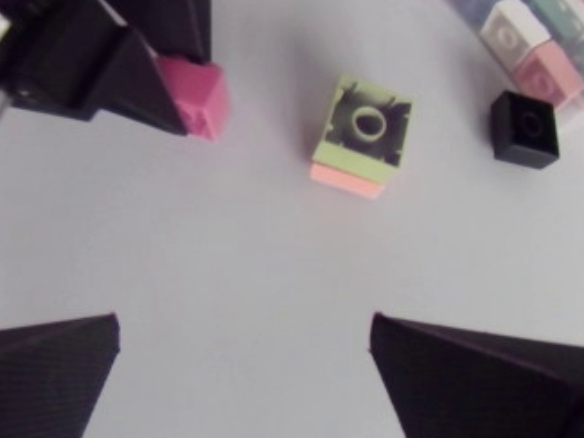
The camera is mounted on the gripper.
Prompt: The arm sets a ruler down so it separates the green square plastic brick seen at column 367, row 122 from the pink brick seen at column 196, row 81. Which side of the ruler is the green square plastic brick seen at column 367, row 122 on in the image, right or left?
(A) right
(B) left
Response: (A) right

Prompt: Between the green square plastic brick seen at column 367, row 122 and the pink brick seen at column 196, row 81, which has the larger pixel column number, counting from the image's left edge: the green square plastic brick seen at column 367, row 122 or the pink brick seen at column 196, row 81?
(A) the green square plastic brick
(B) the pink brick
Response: (A) the green square plastic brick

